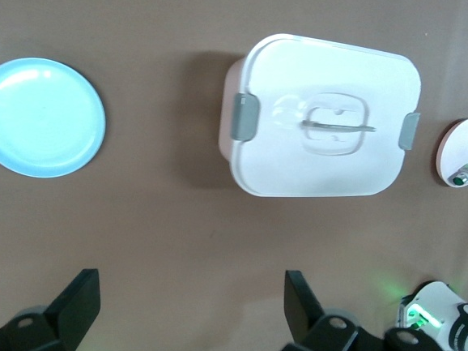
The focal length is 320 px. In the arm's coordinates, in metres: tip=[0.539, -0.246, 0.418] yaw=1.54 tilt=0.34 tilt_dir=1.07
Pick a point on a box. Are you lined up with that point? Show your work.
Box: pixel (321, 157)
Going straight down, the gripper lands at: (133, 150)
Error right in the image: about 0.280 m
Error up in the image: about -0.004 m
Image right, in the arm's axes = (cos(yaw), sin(yaw)) = (cos(1.54), sin(1.54)) = (0.031, 1.000)
Image up, in the arm's axes = (-sin(yaw), cos(yaw)) = (-1.000, 0.031)
Move = error right * image right + error up * image up = 0.280 * (0.031, 1.000) + (-0.004) * (-1.000, 0.031) = (0.013, 0.280) m
Goal = tip + move = (0.539, -0.246) + (0.013, 0.280) = (0.552, 0.034) m
Distance to move = sqrt(0.013^2 + 0.280^2) = 0.280 m
Lined up (within 0.02 m)? 0.280 >= 0.02, so no
